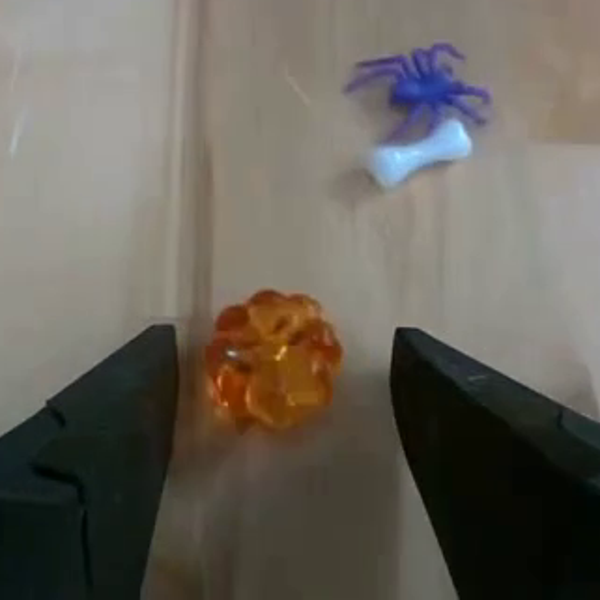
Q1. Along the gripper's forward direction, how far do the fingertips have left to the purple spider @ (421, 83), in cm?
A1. 5.7 centimetres

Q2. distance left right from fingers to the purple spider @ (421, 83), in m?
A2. 0.034 metres right

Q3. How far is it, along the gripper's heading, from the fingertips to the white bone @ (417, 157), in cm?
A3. 3.8 centimetres

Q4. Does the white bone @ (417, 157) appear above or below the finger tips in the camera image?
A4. above

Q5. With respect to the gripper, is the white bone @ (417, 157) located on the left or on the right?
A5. right

